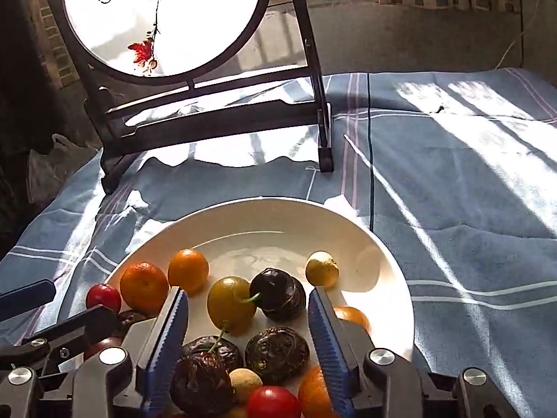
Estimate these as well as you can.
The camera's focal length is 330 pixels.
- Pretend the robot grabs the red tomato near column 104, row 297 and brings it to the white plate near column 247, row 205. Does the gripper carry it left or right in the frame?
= right
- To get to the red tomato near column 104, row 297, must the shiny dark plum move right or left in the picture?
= left
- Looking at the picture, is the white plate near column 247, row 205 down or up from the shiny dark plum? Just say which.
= up
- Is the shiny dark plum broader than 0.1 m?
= No
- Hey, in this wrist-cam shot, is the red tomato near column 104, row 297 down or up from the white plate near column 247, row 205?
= down
